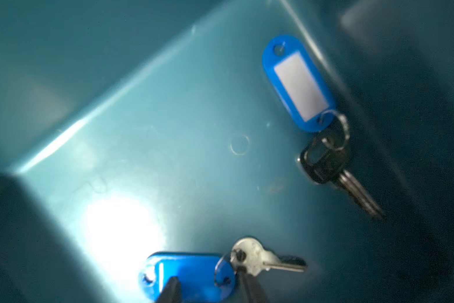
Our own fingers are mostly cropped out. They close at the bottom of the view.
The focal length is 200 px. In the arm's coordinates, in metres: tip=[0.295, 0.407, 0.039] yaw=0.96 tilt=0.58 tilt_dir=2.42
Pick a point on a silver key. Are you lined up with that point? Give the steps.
Silver key: at (257, 256)
Where the gripper would land: (210, 288)
Error right in the picture ≈ 0.023 m
Error up in the picture ≈ 0.012 m
Picture right, in the arm's axes = (cos(yaw), sin(yaw)) = (cos(0.96), sin(0.96)) = (0.574, 0.819)
Picture up, in the arm's axes = (-sin(yaw), cos(yaw)) = (-0.819, 0.574)
Move = error right · picture right + error up · picture up = 0.023 · (0.574, 0.819) + 0.012 · (-0.819, 0.574) = (0.003, 0.026) m
Target = tip + move = (0.295, 0.407) + (0.003, 0.026) = (0.298, 0.433) m
Distance to move = √(0.003² + 0.026²) = 0.026 m
Lined up (within 0.02 m)? 0.026 ≥ 0.02, so no
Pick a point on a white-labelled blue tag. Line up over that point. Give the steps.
White-labelled blue tag: at (298, 84)
Where the gripper would land: (210, 288)
Error right in the picture ≈ 0.043 m
Error up in the picture ≈ 0.094 m
Picture right, in the arm's axes = (cos(yaw), sin(yaw)) = (cos(0.96), sin(0.96)) = (0.574, 0.819)
Picture up, in the arm's axes = (-sin(yaw), cos(yaw)) = (-0.819, 0.574)
Move = error right · picture right + error up · picture up = 0.043 · (0.574, 0.819) + 0.094 · (-0.819, 0.574) = (-0.052, 0.089) m
Target = tip + move = (0.295, 0.407) + (-0.052, 0.089) = (0.243, 0.496) m
Distance to move = √((-0.052)² + 0.089²) = 0.103 m
Lined up to begin with (within 0.02 m)? 0.103 ≥ 0.02, so no
